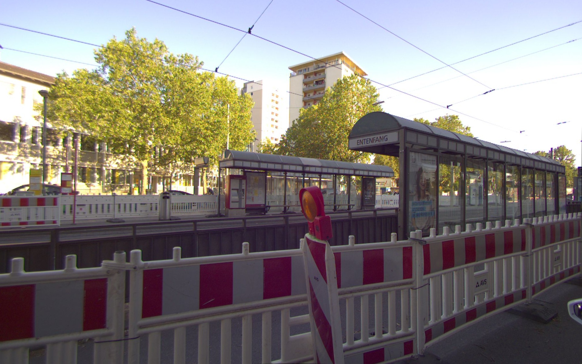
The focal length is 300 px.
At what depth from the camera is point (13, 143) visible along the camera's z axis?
29.7 metres

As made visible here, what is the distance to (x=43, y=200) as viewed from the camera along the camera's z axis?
9429 millimetres

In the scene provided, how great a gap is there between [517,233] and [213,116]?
3240 centimetres

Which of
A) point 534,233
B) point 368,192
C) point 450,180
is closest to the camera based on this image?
point 534,233

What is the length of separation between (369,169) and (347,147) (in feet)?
39.0

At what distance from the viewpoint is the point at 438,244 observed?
7366 millimetres

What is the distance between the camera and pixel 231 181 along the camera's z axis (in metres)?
14.4

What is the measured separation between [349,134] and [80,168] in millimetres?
38615

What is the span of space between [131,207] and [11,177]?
27.7m

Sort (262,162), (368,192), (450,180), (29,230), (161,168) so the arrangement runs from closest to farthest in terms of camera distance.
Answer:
1. (29,230)
2. (450,180)
3. (262,162)
4. (368,192)
5. (161,168)

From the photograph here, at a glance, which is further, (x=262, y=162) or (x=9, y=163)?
(x=9, y=163)

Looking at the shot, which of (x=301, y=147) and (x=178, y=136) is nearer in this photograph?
(x=178, y=136)

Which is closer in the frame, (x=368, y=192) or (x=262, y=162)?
(x=262, y=162)

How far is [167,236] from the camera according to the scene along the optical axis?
891 cm

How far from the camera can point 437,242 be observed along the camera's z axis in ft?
24.8

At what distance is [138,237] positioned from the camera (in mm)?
8618

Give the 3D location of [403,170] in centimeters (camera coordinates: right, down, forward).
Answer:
(236, -29, 641)

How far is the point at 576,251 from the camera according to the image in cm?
565

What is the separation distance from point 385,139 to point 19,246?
8.98 metres

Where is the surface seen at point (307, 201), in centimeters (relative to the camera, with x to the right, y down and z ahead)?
(88, 102, 1823)

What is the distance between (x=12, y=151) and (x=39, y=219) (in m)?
28.8

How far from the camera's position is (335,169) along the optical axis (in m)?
17.1

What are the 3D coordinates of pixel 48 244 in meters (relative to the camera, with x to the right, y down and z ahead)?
(-6.17, 1.46, 7.54)
